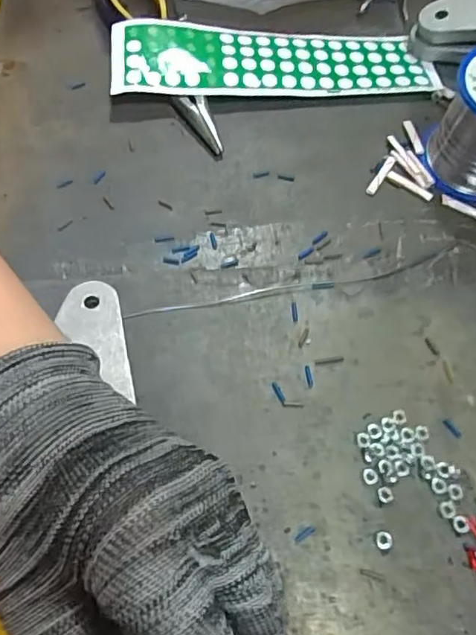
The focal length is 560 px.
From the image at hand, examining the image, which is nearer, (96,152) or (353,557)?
(353,557)

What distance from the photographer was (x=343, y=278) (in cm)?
32.7

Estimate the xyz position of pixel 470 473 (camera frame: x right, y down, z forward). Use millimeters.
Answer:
(106, 71, 287)

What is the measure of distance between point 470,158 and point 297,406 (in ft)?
0.604

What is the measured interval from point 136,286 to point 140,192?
0.066 m

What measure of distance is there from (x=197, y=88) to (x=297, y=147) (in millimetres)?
77

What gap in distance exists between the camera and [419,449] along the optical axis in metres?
0.289

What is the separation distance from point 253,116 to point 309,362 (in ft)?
0.582

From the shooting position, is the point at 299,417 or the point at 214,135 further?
the point at 214,135

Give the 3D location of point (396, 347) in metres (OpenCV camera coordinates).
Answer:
(0.080, 0.013, 0.312)

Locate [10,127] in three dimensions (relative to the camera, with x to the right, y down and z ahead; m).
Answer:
(-0.152, -0.127, 0.349)

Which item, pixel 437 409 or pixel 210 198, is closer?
pixel 437 409

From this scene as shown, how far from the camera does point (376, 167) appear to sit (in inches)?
14.30

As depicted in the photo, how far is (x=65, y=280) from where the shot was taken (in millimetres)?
312

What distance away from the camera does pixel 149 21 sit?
37.1 cm

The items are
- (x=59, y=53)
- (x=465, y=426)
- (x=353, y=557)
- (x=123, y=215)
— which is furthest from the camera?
(x=59, y=53)

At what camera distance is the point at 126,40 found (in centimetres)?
36.8

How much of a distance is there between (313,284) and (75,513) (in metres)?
0.204

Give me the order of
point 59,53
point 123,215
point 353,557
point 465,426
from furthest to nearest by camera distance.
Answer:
1. point 59,53
2. point 123,215
3. point 465,426
4. point 353,557

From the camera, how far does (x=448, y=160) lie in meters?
0.361

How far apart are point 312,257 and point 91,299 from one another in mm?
129

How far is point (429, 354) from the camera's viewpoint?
1.024 ft

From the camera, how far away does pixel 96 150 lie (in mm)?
354
